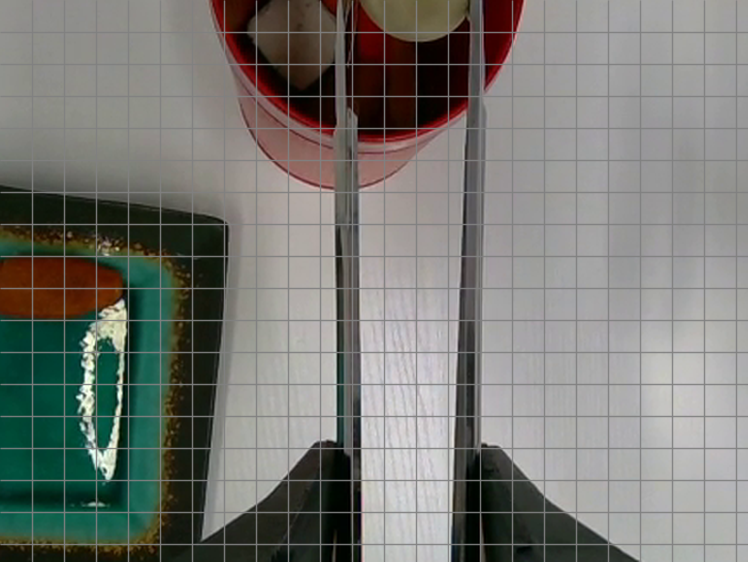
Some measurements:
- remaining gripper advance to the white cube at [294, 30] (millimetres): 260
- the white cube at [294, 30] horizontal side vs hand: left
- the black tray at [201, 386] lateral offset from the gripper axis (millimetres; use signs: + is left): 115
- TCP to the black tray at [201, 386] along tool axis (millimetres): 141
